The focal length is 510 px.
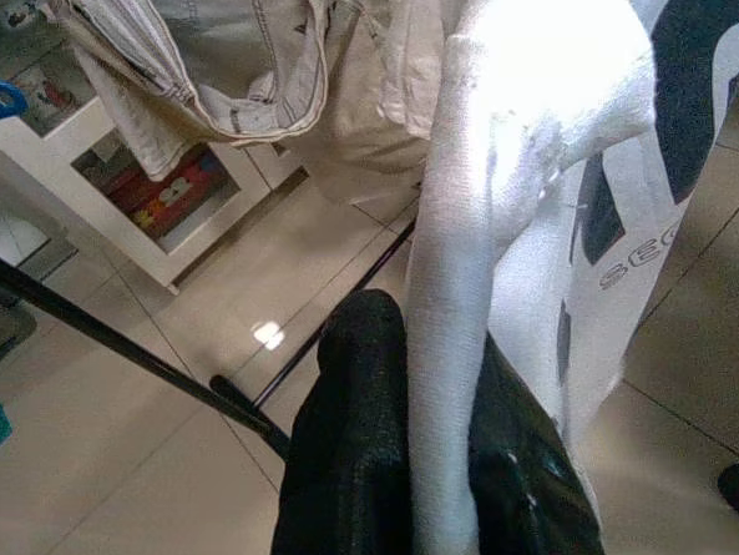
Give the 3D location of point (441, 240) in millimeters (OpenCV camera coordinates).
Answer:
(9, -5, 64)

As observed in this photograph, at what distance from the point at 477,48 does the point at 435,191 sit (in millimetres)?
24

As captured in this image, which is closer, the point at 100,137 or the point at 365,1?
the point at 365,1

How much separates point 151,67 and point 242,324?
0.699m

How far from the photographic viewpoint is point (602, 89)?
0.086 m

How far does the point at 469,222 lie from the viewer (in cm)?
6.3

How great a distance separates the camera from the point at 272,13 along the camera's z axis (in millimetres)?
575

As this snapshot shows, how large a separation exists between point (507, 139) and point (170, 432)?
107.9 centimetres

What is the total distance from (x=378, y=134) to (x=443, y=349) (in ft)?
2.139

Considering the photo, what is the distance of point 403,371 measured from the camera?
0.218 feet

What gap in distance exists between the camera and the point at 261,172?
123.6 centimetres

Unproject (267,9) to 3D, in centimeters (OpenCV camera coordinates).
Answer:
(-11.7, -30.5, 57.1)

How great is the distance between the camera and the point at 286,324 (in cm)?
109.7

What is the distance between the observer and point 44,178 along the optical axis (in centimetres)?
91.4

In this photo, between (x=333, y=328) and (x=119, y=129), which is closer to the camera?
(x=333, y=328)

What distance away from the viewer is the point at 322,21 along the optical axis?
481 millimetres

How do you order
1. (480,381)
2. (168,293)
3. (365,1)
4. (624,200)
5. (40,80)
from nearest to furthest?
1. (480,381)
2. (624,200)
3. (365,1)
4. (40,80)
5. (168,293)

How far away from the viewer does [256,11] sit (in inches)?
22.55

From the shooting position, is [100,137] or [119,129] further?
[100,137]

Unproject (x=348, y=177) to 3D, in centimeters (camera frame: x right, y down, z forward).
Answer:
(-3.4, -15.7, 80.1)

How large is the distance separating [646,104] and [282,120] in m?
0.539

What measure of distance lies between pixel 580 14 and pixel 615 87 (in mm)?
14

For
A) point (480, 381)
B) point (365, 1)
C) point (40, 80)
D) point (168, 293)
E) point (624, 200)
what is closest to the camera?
point (480, 381)
